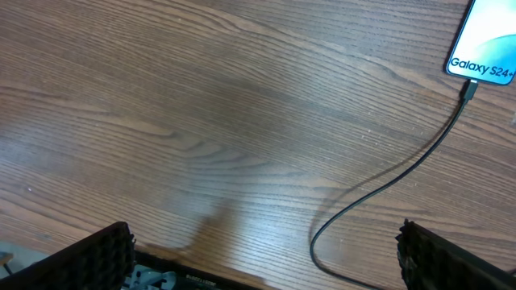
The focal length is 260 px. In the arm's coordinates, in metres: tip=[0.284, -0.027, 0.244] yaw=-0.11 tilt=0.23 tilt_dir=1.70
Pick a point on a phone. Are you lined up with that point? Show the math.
Phone: at (482, 55)
Spot straight below the gripper: (269, 126)
Offset right in the image ≈ 0.242 m
Offset up in the image ≈ 0.088 m
Image right, in the arm's axes = (cos(yaw), sin(yaw)) = (cos(-0.11), sin(-0.11)) = (0.994, -0.110)
Image up, in the arm's axes = (-sin(yaw), cos(yaw)) = (0.110, 0.994)
Move = offset right * image right + offset up * image up = 0.242 * (0.994, -0.110) + 0.088 * (0.110, 0.994) = (0.250, 0.061) m
Goal = tip + move = (0.284, -0.027) + (0.250, 0.061) = (0.534, 0.034) m
Distance to move = sqrt(0.250^2 + 0.061^2) = 0.257 m
Lined up (within 0.02 m)? 0.257 >= 0.02, so no
